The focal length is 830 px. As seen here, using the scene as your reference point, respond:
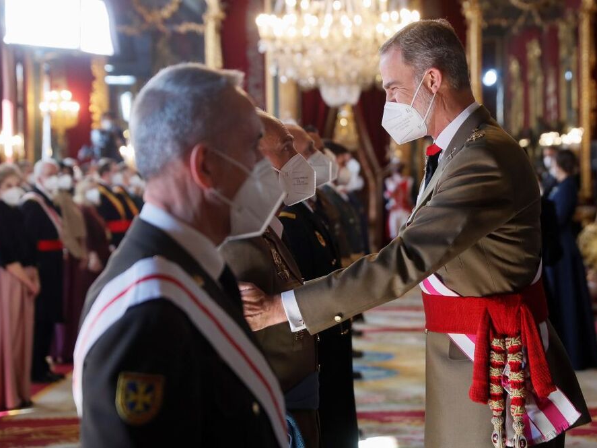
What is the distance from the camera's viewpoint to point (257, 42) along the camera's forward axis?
12989 millimetres

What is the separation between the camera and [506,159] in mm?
2024

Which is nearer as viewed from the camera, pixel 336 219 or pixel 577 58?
pixel 336 219

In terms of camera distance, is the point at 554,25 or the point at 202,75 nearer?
the point at 202,75

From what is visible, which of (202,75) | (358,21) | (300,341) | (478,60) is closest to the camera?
(202,75)

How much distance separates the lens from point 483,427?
6.69ft

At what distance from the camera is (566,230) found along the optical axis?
20.7 ft

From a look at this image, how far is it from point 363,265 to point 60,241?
15.8ft

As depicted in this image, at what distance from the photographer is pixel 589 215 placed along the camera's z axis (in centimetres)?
1203

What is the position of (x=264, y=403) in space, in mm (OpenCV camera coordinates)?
(-50, 265, 1221)

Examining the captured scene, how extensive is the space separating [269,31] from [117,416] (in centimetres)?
923

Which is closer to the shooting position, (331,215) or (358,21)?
(331,215)

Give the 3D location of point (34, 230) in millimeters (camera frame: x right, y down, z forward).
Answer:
(-1942, 50, 6093)

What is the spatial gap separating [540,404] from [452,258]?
43cm

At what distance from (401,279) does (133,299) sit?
3.30 feet

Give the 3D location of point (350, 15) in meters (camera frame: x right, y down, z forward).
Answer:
(0.61, -2.44, 9.72)

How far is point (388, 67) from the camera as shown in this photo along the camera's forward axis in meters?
2.27

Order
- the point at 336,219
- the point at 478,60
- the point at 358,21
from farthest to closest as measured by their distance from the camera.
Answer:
the point at 478,60 → the point at 358,21 → the point at 336,219

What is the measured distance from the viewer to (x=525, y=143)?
1368 centimetres

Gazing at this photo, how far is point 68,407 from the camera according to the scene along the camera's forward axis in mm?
5333

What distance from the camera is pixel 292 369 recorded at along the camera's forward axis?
2269mm

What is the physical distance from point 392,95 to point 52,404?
12.9ft

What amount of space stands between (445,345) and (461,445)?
0.81 feet
